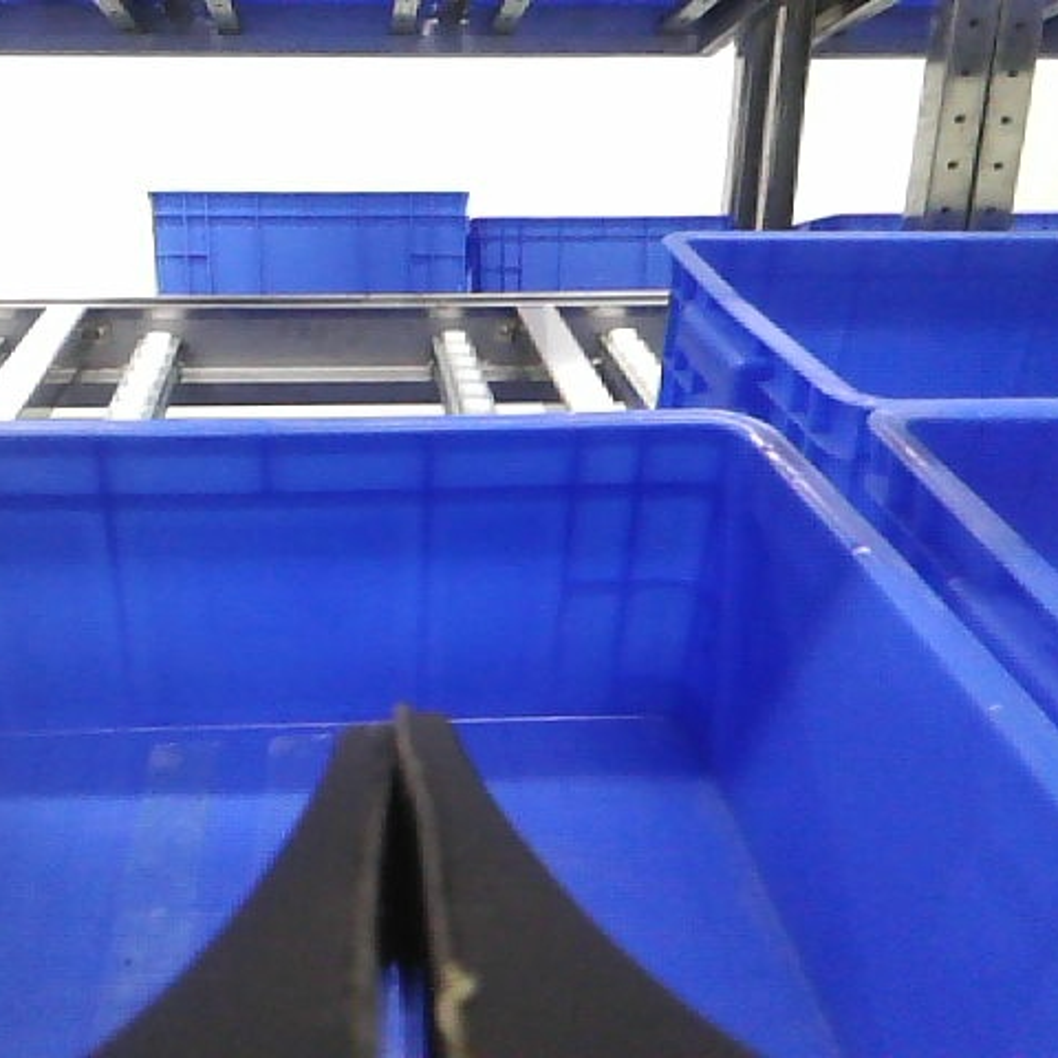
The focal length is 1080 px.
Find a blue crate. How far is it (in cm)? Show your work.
Position in the image: (221, 243)
Edges: (155, 243), (463, 243)
Apparent size = 463 - 155 = 308 px
Actual size ≈ 33.8 cm
Depth = focal length · actual size / apparent size = 1080 · 33.8 / 308 = 118.5 cm
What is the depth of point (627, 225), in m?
1.375
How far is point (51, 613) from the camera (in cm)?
47.3
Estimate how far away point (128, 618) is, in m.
0.475
